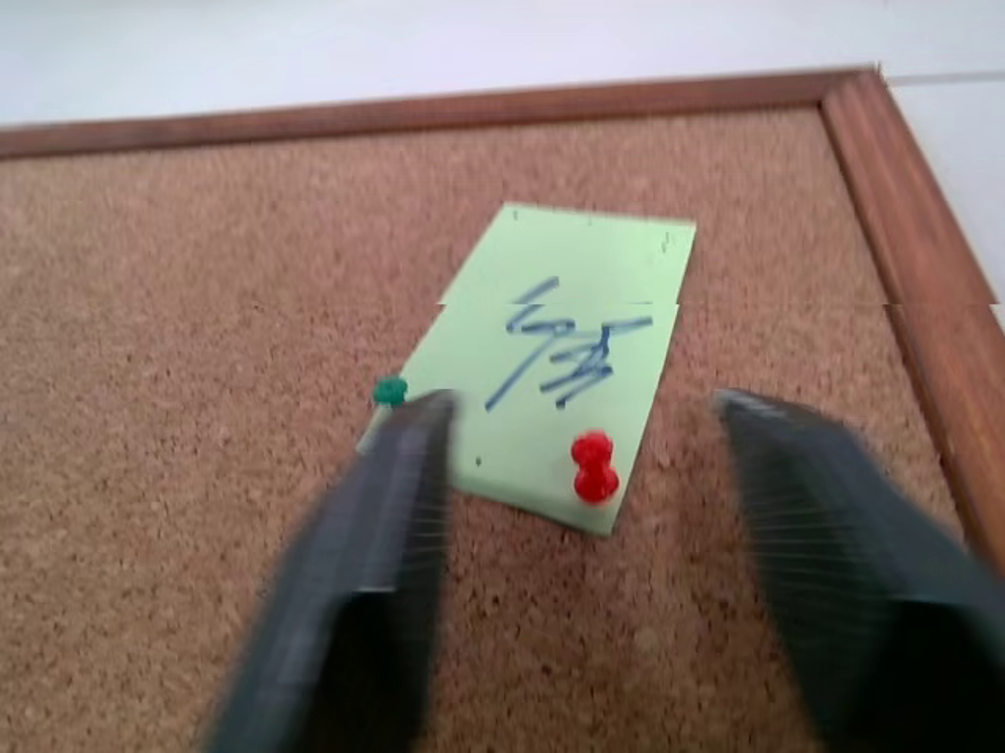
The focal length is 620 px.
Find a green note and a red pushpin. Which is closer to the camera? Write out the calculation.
Green note: pixel (567, 367), depth ≈ 12.8 cm
Red pushpin: pixel (592, 466), depth ≈ 10.3 cm
Compare the depths: 10.3 < 12.8
Closer: red pushpin
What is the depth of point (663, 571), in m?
0.100
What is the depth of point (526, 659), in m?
0.095
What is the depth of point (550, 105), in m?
0.187
